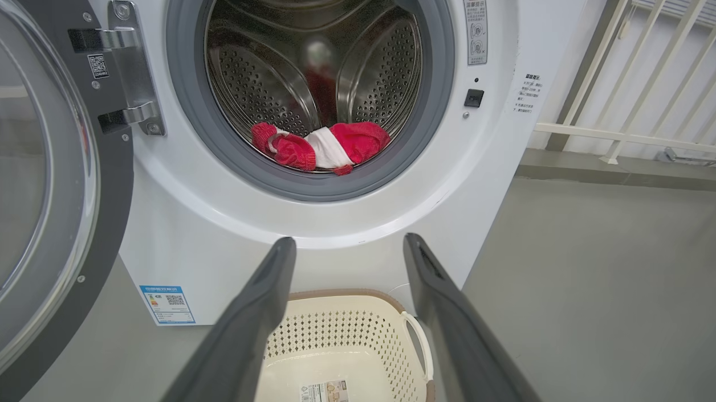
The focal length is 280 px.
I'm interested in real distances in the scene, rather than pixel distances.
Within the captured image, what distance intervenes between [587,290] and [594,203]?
619 millimetres

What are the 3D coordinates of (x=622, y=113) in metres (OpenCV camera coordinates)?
(1.318, -0.435, 1.324)

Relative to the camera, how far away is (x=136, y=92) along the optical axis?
0.954 ft

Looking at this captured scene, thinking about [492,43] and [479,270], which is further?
[479,270]

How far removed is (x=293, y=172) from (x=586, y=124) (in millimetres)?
1586

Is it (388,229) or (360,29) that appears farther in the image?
(360,29)

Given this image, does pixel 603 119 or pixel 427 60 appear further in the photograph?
pixel 603 119

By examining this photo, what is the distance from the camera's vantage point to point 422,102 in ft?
1.206

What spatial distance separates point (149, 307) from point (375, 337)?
1.303 ft

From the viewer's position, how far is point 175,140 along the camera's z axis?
339mm

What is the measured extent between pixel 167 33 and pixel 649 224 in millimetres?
1564

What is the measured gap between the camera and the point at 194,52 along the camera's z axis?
294mm

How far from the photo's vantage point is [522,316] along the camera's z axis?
0.633m

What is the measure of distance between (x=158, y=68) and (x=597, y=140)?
1881 millimetres

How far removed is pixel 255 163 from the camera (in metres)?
0.378

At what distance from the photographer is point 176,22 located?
271mm

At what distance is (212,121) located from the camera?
335mm

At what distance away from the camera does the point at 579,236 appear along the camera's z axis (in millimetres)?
928

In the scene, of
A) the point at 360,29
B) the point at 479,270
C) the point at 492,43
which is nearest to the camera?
the point at 492,43

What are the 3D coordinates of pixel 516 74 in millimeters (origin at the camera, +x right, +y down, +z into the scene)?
(191, -153, 329)

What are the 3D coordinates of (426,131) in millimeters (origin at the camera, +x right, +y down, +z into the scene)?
(92, -93, 376)

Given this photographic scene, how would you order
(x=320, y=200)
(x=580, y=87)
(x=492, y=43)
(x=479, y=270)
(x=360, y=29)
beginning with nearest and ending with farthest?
(x=492, y=43) < (x=320, y=200) < (x=360, y=29) < (x=479, y=270) < (x=580, y=87)

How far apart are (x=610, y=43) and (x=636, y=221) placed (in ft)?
2.557
